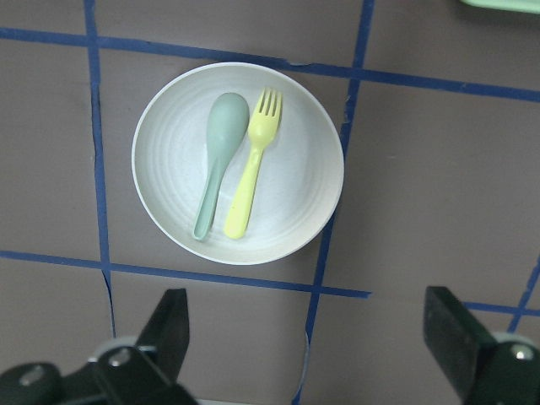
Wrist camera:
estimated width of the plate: 19.7 cm
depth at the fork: 36.5 cm
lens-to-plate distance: 39.9 cm
